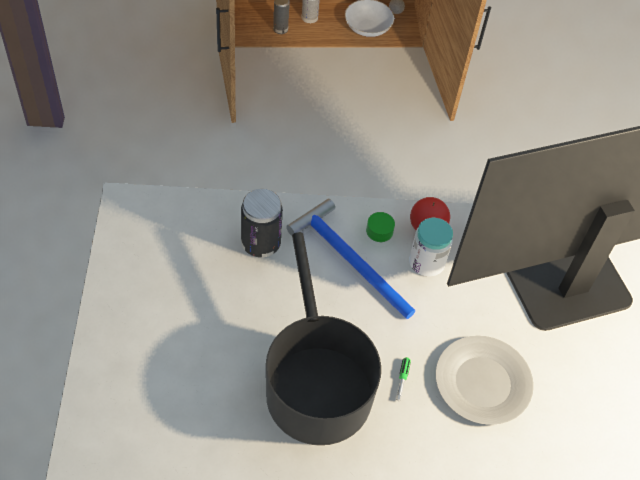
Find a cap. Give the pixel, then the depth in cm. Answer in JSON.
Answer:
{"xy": [380, 227], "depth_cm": 188.7}

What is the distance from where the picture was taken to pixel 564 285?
71.90 inches

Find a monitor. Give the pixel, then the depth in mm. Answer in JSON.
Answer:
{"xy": [556, 223], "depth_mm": 1636}

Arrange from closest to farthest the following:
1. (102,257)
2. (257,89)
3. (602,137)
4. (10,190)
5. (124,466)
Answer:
1. (602,137)
2. (124,466)
3. (102,257)
4. (10,190)
5. (257,89)

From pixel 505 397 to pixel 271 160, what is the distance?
1.450 m

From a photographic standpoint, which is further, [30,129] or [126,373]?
[30,129]

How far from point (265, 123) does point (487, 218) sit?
1.611 m

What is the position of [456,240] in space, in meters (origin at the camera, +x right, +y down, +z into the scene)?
(0.281, 0.001, 1.917)

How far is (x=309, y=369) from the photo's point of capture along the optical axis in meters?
1.721

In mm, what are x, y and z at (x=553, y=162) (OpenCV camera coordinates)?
(368, -122, 1470)

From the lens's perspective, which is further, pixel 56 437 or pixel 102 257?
pixel 102 257

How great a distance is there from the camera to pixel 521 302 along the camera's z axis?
183.7 cm

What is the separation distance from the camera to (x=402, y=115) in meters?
3.113

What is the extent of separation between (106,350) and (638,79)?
2.313 metres

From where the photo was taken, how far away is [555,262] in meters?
1.889

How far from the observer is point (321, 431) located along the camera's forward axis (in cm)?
158.7

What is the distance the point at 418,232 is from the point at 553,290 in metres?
0.303

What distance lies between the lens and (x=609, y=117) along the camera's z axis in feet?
10.403

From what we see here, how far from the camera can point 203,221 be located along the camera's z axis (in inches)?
74.88
